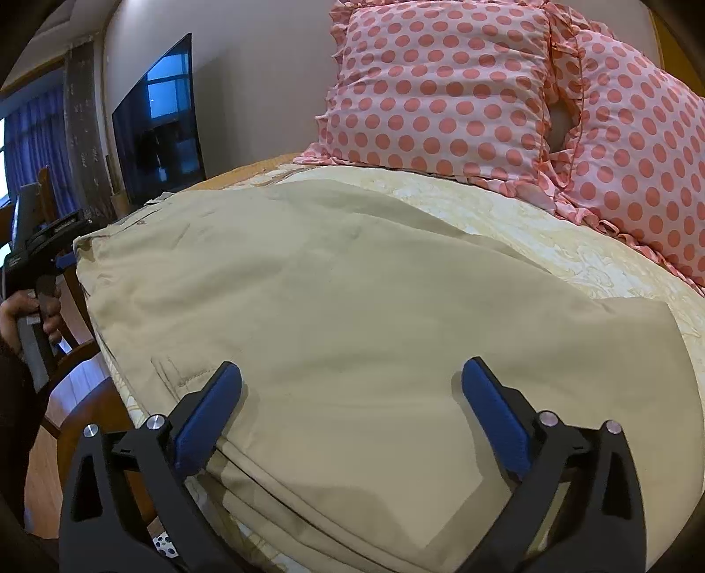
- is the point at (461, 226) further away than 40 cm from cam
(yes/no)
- no
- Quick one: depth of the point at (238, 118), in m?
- 0.752 m
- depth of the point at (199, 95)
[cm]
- 77.6 cm
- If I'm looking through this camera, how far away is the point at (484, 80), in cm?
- 30.0 cm
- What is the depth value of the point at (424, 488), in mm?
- 73 mm
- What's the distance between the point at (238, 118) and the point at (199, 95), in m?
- 0.303 m
